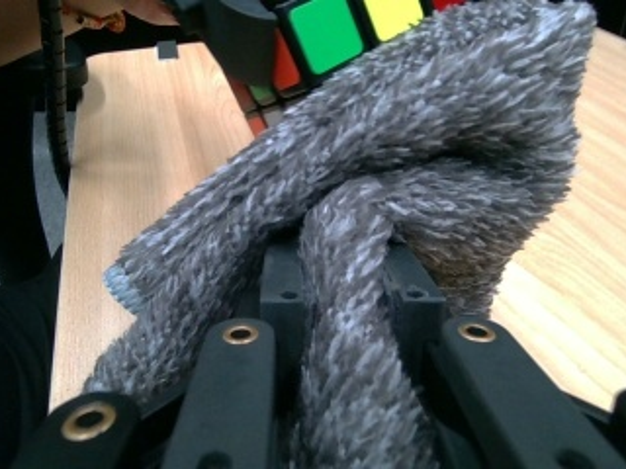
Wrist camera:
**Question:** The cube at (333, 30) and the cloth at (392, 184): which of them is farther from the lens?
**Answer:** The cube.

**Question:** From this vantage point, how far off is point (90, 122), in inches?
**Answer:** 13.1 inches.

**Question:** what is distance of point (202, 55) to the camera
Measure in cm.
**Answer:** 42.8 centimetres.

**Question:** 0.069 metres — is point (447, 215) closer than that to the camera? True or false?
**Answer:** False.

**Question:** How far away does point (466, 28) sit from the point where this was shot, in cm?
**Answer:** 8.8 centimetres.

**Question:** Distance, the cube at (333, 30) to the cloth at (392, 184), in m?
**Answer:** 0.065 metres.

